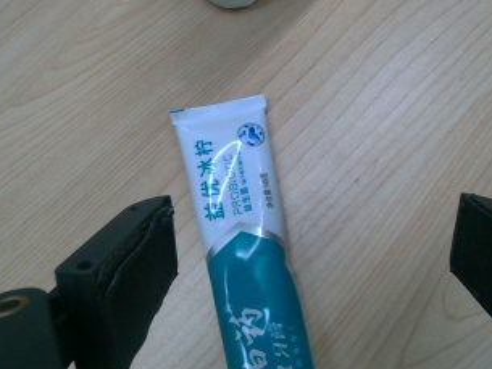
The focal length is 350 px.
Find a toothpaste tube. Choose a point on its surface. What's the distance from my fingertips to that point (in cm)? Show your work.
Where the fingertips would meet: pixel (309, 213), depth ≈ 11.2 cm
Toothpaste tube: pixel (221, 129), depth ≈ 16.1 cm
Forward = object depth − fingertip depth = 16.1 − 11.2 = 4.9 cm
Right of the fingertips ≈ -3.6 cm
Down from the fingertips ≈ -3.6 cm
Straight-line distance = √(forward² + right² + down²) = √(4.9² + (-3.6)² + (-3.6)²) = 7.1 cm
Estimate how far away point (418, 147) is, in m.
0.161
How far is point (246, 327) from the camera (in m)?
0.132
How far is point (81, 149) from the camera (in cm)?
18.3
